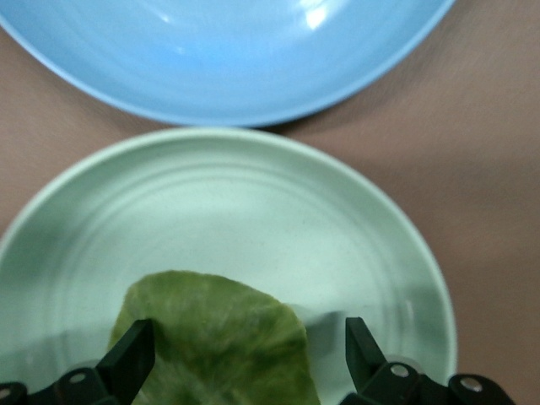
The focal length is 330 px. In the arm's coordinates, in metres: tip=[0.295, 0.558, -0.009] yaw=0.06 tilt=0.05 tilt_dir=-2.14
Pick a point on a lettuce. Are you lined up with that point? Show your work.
Lettuce: at (221, 338)
Where the gripper would land: (250, 322)
Error right in the picture ≈ -0.011 m
Error up in the picture ≈ 0.007 m (measured in the arm's xy plane; from this camera angle, the point appears below the landing spot)
Picture right, in the arm's axes = (cos(yaw), sin(yaw)) = (cos(0.06), sin(0.06)) = (0.998, 0.060)
Picture up, in the arm's axes = (-sin(yaw), cos(yaw)) = (-0.060, 0.998)
Move = error right × picture right + error up × picture up = -0.011 × (0.998, 0.060) + 0.007 × (-0.060, 0.998) = (-0.011, 0.006) m
Goal = tip + move = (0.295, 0.558) + (-0.011, 0.006) = (0.284, 0.564) m
Distance to move = √((-0.011)² + 0.006²) = 0.013 m
Lined up (within 0.02 m)? 0.013 < 0.02, so yes
